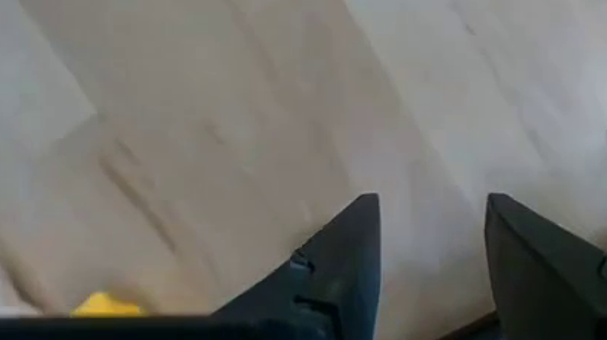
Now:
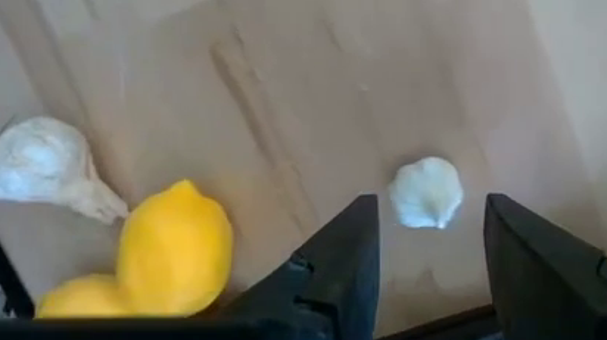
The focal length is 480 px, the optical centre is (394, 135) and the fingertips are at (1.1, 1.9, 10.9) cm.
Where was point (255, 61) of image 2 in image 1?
[145, 165]
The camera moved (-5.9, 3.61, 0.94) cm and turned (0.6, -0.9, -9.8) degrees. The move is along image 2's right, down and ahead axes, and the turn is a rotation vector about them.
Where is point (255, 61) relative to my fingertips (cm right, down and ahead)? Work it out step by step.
In image 1: (145, 165)
Lens distortion: small
Without the rotation = (145, 165) rotated by (-0.6, 0.9, 9.8) degrees = (153, 128)
Parallax in x = 153 - 255 = -102 px
Pixels from centre = 153 - 394 = -241 px
Depth = (focal length × move right - pixels from centre × move ahead) / parallax = (480 × (-5.9) - (-241) × 0.94) / (-102) = (-2832 - (-226.54)) / (-102) = -2605.46 / (-102) = 25.5 cm
Right of the camera = (x - centre x) × depth / focal length = (255 - 394) × 25.5 / 480 = -7.4 cm
Down from the camera = (y - centre y) × depth / focal length = (61 - 135) × 25.5 / 480 = -3.9 cm
Offset = (right, down, depth) - fingertips = (-7.4, -3.9, 25.5) - (1.1, 1.9, 10.9) = (-8.5, -5.8, 14.6) cm
Between the fingers? no
